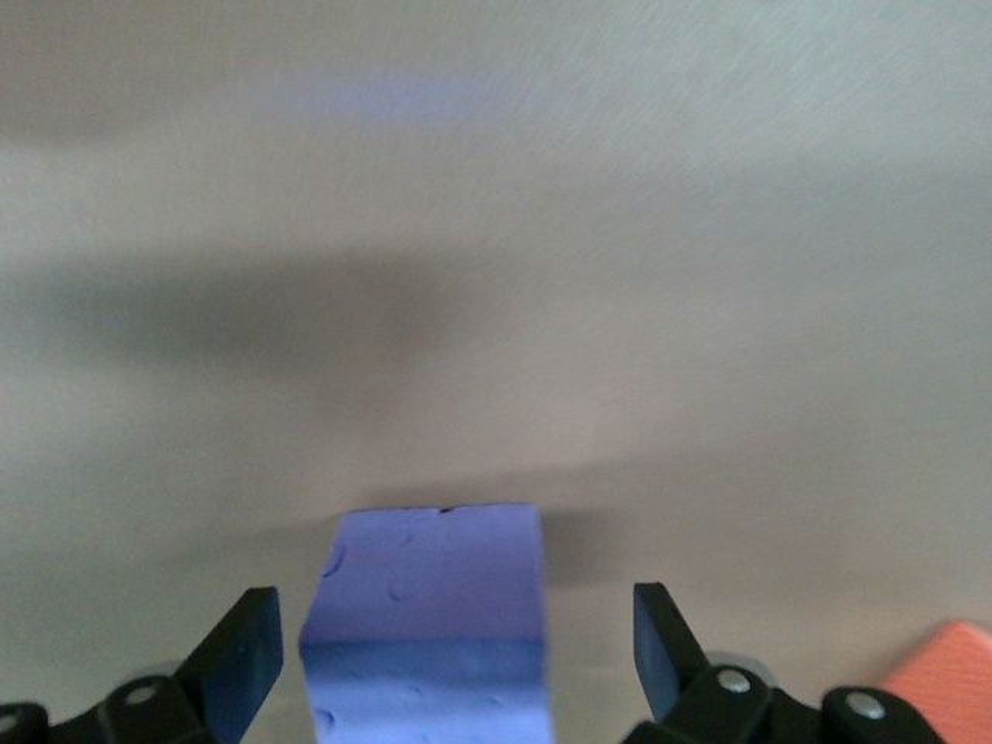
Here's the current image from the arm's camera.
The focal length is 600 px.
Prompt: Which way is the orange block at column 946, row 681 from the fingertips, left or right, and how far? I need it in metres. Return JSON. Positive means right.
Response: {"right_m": 0.165}

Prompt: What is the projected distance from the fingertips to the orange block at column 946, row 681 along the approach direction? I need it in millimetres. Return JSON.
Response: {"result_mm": 34}

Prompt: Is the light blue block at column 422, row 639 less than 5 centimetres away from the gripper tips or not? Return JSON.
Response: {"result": true}

